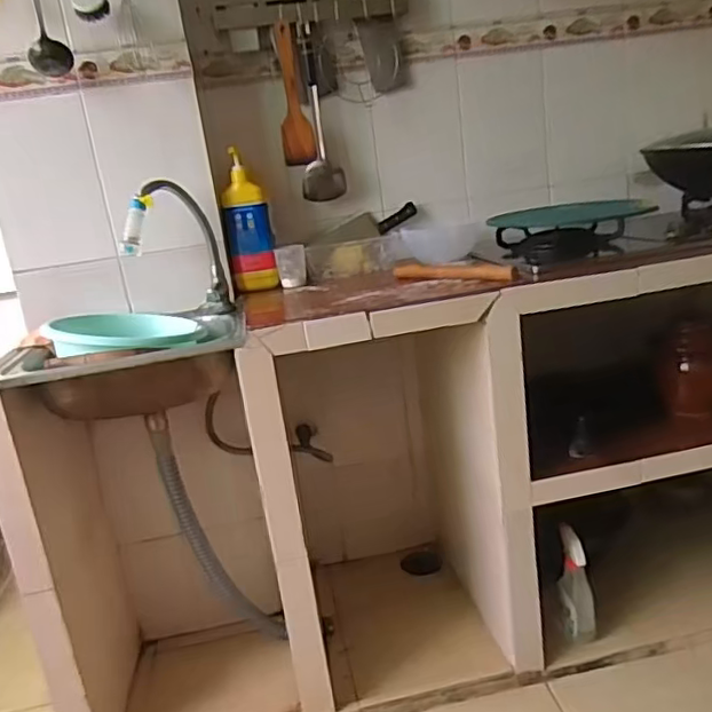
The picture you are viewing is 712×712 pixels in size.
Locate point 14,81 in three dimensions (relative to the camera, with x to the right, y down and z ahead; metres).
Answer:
(-0.616, -0.495, 1.206)

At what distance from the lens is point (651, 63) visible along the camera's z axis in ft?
5.230

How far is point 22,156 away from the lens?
124.0 centimetres

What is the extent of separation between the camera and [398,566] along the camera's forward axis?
172.3 centimetres

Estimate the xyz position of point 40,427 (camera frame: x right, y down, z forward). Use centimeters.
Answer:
(-53.2, 12.1, 112.8)

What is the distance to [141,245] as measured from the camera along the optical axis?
1.200 metres

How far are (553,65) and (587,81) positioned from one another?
0.311ft

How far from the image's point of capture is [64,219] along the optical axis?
1286mm

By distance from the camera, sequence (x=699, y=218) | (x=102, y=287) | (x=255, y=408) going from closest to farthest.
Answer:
(x=255, y=408) → (x=102, y=287) → (x=699, y=218)

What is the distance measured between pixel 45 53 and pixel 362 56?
63.1 cm

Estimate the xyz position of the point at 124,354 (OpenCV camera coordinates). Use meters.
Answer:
(-0.360, -0.003, 1.037)

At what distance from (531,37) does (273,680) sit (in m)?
1.503

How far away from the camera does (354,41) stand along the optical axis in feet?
4.678

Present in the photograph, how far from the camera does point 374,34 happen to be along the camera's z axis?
1.416m

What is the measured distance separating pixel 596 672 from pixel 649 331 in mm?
713

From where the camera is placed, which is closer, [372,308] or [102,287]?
[372,308]

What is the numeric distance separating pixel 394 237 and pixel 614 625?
0.952 meters

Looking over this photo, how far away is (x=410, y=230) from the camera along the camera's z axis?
1.472 metres

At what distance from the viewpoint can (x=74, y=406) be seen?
107.0cm

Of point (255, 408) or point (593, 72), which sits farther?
point (593, 72)

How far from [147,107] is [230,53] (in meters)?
0.269

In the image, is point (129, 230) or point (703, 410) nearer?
point (129, 230)

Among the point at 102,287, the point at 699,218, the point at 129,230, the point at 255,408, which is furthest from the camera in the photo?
the point at 699,218
